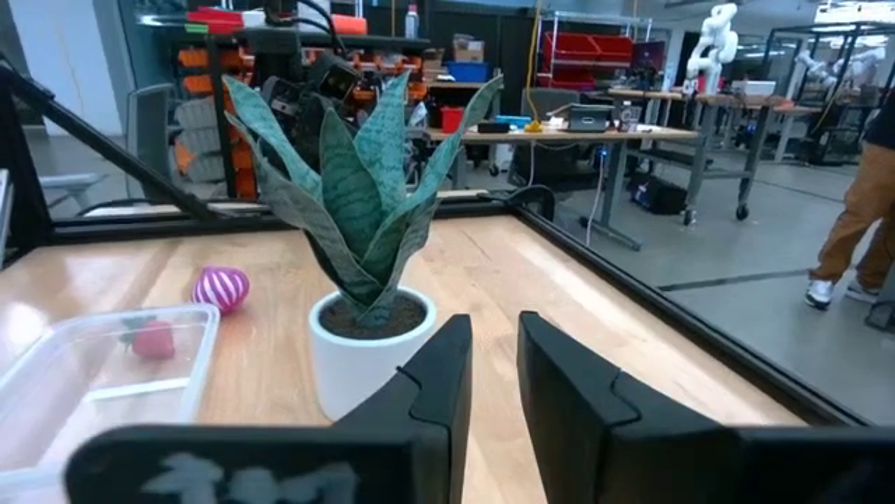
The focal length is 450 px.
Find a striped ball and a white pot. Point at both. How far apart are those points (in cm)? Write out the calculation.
Striped ball: pixel (221, 284), depth: about 45.7 cm
White pot: pixel (355, 363), depth: about 30.7 cm
Gap in the image plane: about 17.4 cm
Depth gap = 45.7 - 30.7 = 15.0 cm
Distance = sqrt(gap in the image plane^2 + depth gap^2) = sqrt(17.4^2 + 15.0^2) = 23.0 cm
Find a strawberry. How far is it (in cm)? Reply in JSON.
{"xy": [150, 336], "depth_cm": 38.8}
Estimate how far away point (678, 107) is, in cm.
399.5
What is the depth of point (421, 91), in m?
2.367
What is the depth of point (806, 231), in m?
3.435
